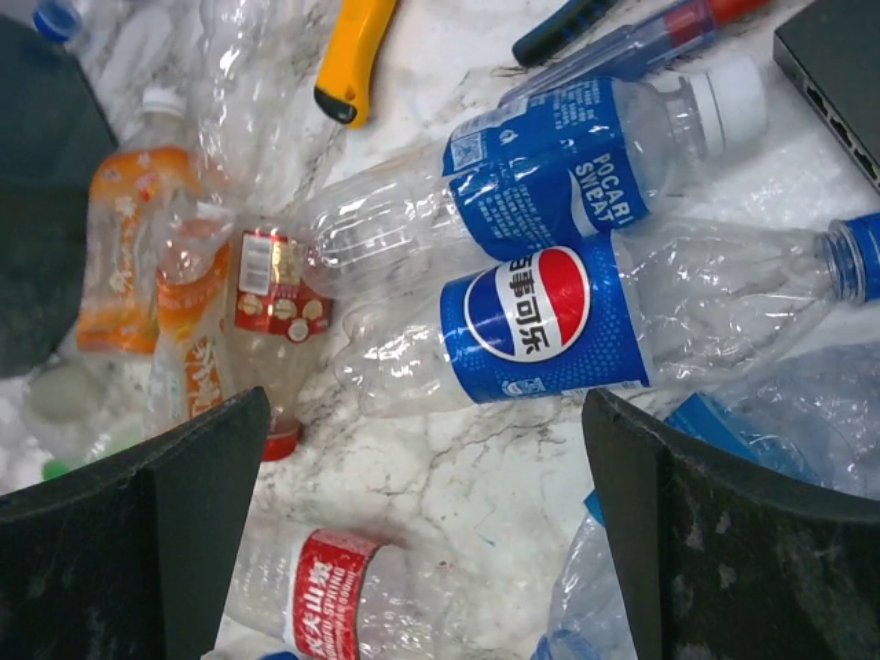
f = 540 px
[request] The yellow handle is not as close as the white cap at pixel (729, 90) to which side edge of the photo, right or left?
[reply] Right
[request] Which one, the yellow handle or the bottle at pixel (572, 161), is not the rightmost of the two?
[reply] The yellow handle
[request] To look directly at the white cap at pixel (729, 90), should a person sharing the camera's viewpoint turn left or right?
[reply] Right
